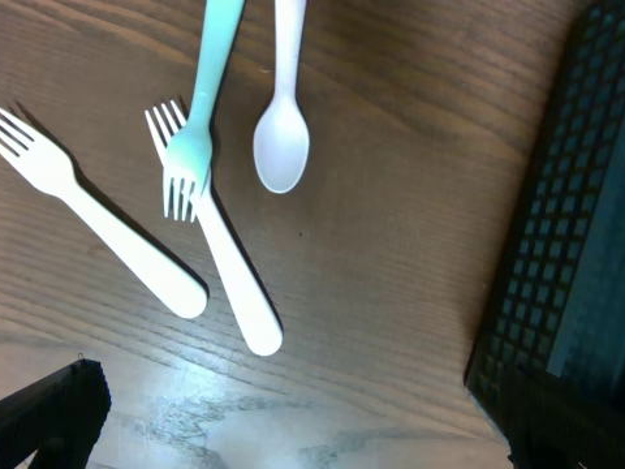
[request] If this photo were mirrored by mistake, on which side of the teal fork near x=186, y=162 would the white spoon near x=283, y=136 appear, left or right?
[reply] left
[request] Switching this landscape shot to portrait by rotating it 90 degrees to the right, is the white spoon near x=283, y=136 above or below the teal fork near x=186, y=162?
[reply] below
